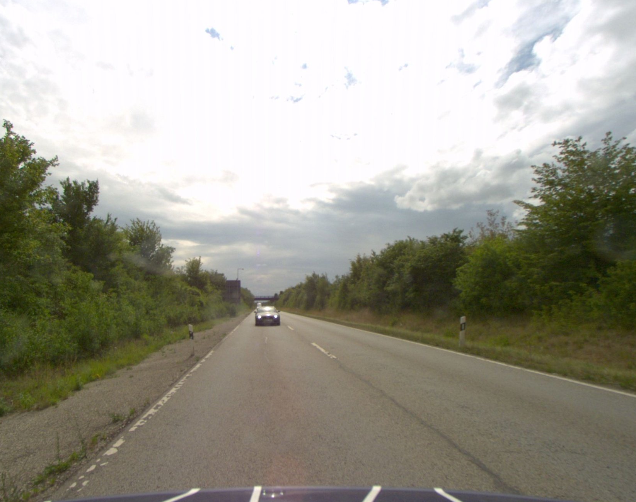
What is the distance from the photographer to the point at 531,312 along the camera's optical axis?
49.9 feet

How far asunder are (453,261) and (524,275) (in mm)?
6079

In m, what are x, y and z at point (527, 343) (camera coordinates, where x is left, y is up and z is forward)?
(-7.13, -3.32, 13.32)

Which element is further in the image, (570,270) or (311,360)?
(570,270)

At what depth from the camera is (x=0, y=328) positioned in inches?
271

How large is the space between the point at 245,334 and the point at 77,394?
12121 millimetres

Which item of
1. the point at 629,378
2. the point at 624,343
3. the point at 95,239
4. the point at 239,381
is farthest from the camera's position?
the point at 95,239

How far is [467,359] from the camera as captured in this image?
9.95 meters

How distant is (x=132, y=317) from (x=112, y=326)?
2473 millimetres

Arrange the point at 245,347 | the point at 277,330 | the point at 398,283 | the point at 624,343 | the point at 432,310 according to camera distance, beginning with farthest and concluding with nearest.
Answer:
the point at 398,283 → the point at 432,310 → the point at 277,330 → the point at 245,347 → the point at 624,343

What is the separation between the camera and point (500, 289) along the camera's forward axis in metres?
17.0

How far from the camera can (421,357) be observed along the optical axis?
10434 millimetres

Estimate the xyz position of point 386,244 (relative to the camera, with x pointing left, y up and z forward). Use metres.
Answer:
(-5.80, 0.38, 33.74)

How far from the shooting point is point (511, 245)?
17727mm

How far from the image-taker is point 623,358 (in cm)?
1014

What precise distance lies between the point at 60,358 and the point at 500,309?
17.0 m

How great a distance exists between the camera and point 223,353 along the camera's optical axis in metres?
11.3

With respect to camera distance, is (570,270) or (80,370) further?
(570,270)

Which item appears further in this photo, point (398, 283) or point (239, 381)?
point (398, 283)

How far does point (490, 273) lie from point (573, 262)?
3098mm

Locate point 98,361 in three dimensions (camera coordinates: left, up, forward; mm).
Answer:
(6962, -3417, 9720)

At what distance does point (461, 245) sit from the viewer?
23.7 metres

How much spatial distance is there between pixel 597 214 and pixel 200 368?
15.4 m
